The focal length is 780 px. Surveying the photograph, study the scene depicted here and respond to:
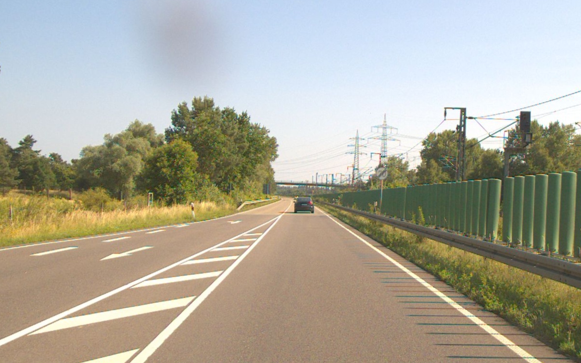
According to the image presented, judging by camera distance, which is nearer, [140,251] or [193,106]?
[140,251]

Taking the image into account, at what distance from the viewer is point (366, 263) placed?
57.8 feet

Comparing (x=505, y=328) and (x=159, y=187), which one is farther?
(x=159, y=187)

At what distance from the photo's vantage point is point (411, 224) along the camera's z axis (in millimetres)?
25433

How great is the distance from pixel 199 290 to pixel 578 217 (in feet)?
19.5

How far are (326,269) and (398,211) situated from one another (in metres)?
15.5

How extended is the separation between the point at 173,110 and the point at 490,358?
7256 centimetres

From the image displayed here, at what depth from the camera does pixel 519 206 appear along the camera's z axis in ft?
46.4

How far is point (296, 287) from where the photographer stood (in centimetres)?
1288

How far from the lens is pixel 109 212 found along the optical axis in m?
40.7

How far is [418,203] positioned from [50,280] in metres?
14.9

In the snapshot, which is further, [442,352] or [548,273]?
[548,273]

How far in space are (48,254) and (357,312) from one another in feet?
39.0

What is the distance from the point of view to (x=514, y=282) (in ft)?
40.9

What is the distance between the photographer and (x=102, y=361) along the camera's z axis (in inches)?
281

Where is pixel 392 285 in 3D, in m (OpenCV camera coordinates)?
(1.76, 1.71, 13.27)

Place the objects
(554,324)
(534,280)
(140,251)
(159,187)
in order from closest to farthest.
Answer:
(554,324), (534,280), (140,251), (159,187)

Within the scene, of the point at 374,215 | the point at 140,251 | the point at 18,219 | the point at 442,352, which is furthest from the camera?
the point at 374,215

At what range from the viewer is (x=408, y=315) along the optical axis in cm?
1005

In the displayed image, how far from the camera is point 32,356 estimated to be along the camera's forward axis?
7444 mm

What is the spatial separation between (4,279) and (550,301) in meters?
9.40

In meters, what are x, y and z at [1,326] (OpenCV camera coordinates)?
(-3.34, 1.59, 9.09)

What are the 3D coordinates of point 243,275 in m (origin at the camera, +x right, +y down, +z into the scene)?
(-0.89, 1.71, 14.82)
